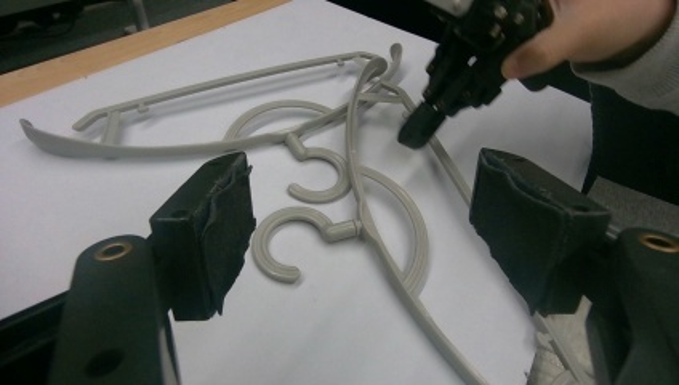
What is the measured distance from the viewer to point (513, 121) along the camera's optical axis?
0.424m

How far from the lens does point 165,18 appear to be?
1956 millimetres

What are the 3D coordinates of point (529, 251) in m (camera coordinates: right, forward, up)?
(0.046, 0.083, -0.014)

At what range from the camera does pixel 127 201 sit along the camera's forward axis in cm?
28.0

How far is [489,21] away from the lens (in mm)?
237

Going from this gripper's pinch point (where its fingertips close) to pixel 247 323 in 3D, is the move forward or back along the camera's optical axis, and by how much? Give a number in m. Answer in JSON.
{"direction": "forward", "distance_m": 0.115}

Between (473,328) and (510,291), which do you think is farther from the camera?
(510,291)

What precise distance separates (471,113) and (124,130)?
0.382 meters

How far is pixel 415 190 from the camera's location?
0.326 meters

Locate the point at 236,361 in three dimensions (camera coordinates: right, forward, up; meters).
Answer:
(-0.063, 0.211, -0.103)

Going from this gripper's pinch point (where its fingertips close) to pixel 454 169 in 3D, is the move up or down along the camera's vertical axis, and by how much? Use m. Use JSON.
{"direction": "up", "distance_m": 0.025}

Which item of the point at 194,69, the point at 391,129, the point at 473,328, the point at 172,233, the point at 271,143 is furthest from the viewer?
the point at 194,69

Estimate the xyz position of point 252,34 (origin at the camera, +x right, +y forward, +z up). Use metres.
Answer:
(-0.126, 0.499, 0.228)

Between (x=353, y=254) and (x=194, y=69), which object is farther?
(x=194, y=69)

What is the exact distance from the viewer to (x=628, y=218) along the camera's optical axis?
4.109 ft

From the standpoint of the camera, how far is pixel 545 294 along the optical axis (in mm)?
80

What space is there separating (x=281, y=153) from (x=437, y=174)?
6.13 inches

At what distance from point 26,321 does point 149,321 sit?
0.029 m

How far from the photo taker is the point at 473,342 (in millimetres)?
234

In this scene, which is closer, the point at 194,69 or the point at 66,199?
the point at 66,199

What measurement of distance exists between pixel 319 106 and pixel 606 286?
13.23 inches

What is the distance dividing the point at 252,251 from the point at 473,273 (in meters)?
0.172

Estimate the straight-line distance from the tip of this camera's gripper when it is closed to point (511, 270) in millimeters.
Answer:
45

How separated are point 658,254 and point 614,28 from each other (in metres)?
0.250

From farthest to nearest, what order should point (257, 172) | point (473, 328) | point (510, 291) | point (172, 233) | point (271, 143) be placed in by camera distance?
point (271, 143)
point (257, 172)
point (510, 291)
point (473, 328)
point (172, 233)

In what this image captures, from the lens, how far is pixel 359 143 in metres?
0.362

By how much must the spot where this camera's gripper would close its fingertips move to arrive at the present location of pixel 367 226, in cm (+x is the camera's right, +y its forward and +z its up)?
(1.3, 17.2, -2.6)
